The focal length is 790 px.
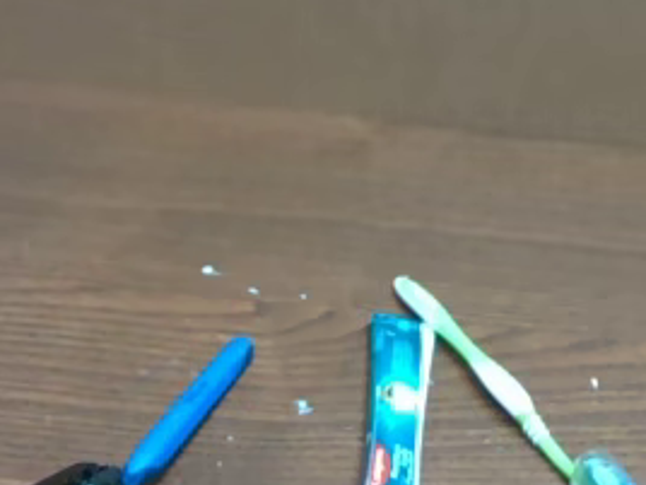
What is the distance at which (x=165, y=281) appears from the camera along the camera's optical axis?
0.429m

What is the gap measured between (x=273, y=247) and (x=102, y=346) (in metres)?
0.112

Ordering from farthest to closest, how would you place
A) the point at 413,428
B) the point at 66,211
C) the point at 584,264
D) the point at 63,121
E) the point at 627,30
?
1. the point at 63,121
2. the point at 627,30
3. the point at 66,211
4. the point at 584,264
5. the point at 413,428

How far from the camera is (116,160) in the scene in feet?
1.780

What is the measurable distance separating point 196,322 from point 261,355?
0.041 m

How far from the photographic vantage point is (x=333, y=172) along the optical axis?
1.772 ft

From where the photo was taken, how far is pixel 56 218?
47.9cm

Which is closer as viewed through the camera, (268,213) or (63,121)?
(268,213)

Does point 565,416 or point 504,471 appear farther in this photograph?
point 565,416

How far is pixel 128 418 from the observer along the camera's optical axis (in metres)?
0.344

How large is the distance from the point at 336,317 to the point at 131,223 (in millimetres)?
144

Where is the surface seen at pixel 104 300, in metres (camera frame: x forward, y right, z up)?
(0.414, -0.103, -0.028)

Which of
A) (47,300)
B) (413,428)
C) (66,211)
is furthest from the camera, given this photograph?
(66,211)

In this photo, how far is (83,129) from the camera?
58.0 cm

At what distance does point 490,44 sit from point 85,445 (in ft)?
1.291

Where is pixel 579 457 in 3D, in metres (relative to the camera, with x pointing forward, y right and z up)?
(0.301, 0.102, -0.086)

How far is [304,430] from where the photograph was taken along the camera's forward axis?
336mm

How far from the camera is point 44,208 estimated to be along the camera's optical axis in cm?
48.9

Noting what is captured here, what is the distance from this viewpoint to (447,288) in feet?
1.391

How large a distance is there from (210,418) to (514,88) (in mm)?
364

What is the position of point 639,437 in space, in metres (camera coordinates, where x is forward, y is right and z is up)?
(0.328, 0.140, -0.087)

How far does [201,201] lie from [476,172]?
186 mm

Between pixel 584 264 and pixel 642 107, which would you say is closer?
pixel 584 264
